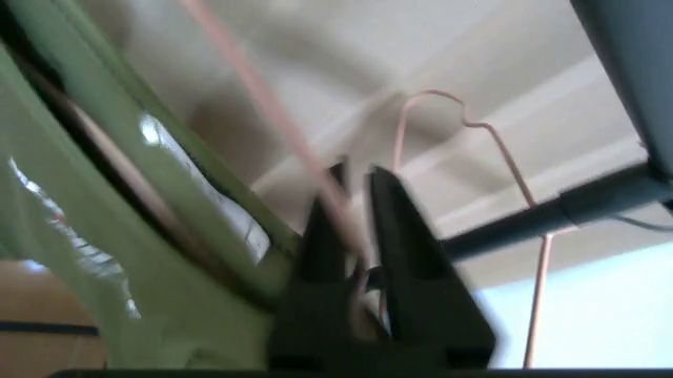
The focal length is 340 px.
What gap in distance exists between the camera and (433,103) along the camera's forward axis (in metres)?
0.432

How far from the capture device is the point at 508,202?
63.3 centimetres

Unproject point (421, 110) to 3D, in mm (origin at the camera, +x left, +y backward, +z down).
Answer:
(-113, -443, -101)

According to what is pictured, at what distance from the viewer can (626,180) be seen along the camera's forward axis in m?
0.098

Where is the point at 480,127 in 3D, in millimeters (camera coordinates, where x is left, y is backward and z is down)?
(-203, -474, -85)

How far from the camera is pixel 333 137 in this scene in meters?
0.489

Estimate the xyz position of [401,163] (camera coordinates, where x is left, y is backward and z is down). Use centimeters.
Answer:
(-10.8, -54.9, -4.1)

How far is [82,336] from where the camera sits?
2.645ft

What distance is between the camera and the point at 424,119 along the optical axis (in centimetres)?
45.9

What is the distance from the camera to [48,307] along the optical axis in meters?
0.765

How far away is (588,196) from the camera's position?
0.348 feet

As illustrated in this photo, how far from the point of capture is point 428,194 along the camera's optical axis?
633mm
